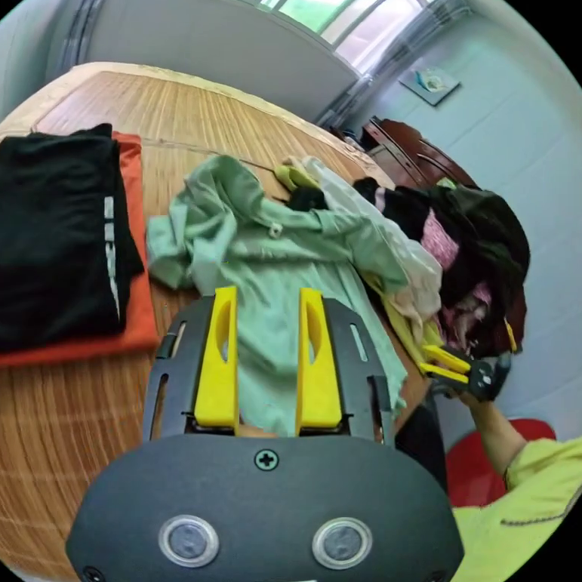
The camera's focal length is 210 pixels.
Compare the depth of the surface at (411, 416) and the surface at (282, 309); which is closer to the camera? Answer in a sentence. Between the surface at (411, 416) and the surface at (282, 309), the lens is nearest to the surface at (282, 309).
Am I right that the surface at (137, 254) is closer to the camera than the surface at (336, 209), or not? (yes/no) yes
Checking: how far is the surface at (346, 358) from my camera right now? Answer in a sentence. The image puts the surface at (346, 358) at a depth of 8.3 centimetres.
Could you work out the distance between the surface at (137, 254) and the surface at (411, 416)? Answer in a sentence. The estimated distance from the surface at (411, 416) to the surface at (137, 254) is 80.8 centimetres.
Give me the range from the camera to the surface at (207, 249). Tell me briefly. The camera depth at the surface at (207, 249) is 29.2 centimetres.
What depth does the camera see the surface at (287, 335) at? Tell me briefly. The camera depth at the surface at (287, 335) is 36.5 centimetres.
